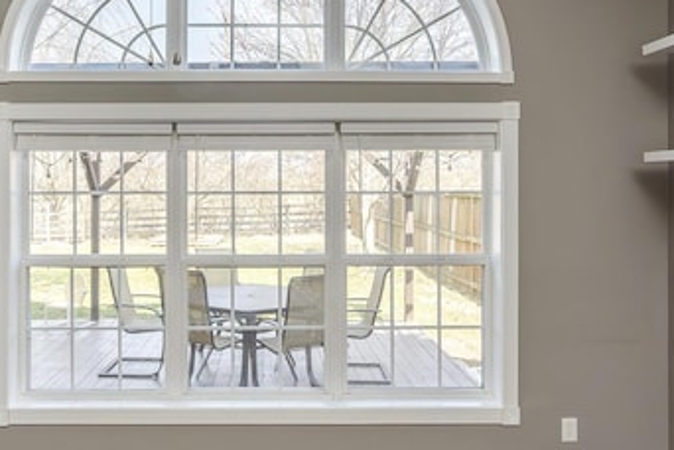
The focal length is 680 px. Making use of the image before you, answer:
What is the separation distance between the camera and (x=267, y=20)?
3496 millimetres

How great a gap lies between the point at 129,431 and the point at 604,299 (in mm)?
2493

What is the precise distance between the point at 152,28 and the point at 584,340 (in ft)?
8.96

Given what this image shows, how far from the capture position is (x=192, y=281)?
3.55 metres

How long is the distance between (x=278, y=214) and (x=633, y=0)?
6.92 ft

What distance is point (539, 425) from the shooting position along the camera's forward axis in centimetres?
371

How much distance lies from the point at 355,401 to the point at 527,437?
2.87ft

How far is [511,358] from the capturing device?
3651 millimetres

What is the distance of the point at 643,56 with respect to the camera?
362 cm

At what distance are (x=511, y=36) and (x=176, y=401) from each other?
2.53 meters

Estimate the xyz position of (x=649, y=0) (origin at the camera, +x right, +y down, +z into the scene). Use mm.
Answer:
(1575, -1149, 3596)

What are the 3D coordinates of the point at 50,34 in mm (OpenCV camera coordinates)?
(-1509, -999, 3374)

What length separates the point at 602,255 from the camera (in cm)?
368

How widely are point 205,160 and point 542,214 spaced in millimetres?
1741

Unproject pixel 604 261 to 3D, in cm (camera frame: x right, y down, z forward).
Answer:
(134, 17, 369)

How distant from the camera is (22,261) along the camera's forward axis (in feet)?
11.1

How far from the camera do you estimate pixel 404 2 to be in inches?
141

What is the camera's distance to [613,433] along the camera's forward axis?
376cm
